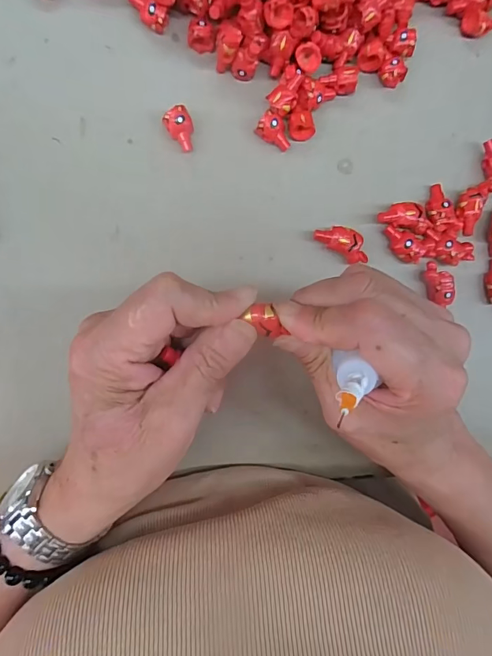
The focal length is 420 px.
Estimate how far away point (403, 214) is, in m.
0.279
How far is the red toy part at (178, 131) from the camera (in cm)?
26.9
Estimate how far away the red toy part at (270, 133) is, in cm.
27.7
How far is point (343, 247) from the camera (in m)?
0.275
